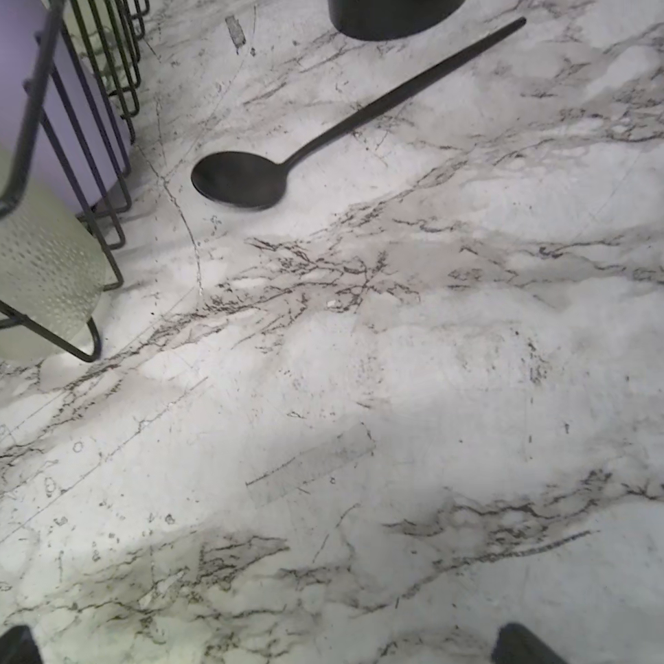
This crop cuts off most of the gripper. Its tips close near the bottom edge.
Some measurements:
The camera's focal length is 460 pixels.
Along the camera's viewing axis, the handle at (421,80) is 26.1 centimetres out.
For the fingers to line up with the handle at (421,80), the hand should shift 8.6 centimetres to the right.
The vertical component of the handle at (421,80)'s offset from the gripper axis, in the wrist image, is 12.1 centimetres up.
